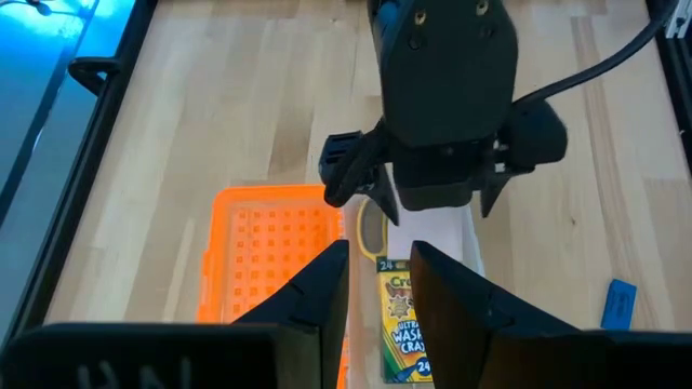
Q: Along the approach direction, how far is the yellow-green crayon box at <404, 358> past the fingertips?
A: 5.7in
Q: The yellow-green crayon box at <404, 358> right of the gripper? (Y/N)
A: Y
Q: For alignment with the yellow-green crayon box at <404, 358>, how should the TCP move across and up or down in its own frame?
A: 1.5in to the right, then 7.2in down
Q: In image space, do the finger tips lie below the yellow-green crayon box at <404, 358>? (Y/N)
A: N
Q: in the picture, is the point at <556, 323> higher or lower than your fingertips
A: lower
